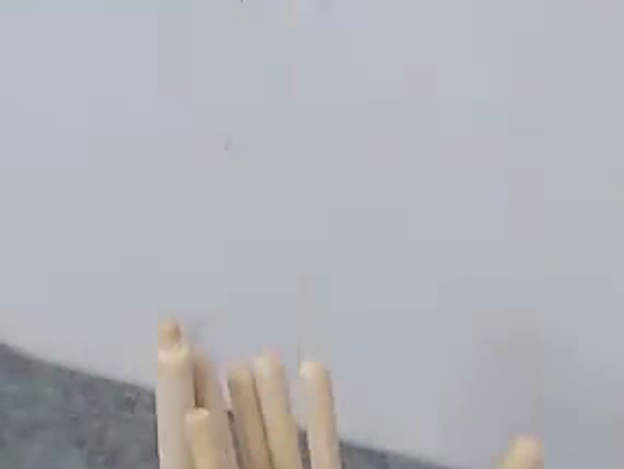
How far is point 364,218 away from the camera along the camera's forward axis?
36.0 cm

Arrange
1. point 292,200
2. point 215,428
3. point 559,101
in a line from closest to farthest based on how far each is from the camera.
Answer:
1. point 215,428
2. point 559,101
3. point 292,200

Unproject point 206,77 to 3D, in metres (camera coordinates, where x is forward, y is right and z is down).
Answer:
(0.347, -0.036, -0.053)

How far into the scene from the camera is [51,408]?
41.4 centimetres

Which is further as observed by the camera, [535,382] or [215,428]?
[535,382]

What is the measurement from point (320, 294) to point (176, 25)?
0.377 ft

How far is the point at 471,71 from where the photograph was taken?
0.31 metres

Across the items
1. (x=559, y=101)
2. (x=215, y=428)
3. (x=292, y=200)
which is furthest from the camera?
(x=292, y=200)

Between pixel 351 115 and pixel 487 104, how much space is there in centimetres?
4.6

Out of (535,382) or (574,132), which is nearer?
(574,132)

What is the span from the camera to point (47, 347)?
0.44m

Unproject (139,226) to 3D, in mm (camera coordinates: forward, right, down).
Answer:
(398, -69, -3)

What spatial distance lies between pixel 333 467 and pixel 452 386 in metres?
0.21

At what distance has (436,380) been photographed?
39.4 cm

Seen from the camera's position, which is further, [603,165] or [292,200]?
[292,200]

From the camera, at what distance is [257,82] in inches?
13.46

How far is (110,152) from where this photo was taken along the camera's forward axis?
14.98 inches

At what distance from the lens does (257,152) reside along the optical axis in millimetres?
359

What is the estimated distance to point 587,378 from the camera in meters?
0.37

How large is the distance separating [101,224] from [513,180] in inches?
6.65

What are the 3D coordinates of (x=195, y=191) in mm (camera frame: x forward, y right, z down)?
(378, -44, -16)

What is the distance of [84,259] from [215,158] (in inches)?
3.49

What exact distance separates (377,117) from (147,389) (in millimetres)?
167
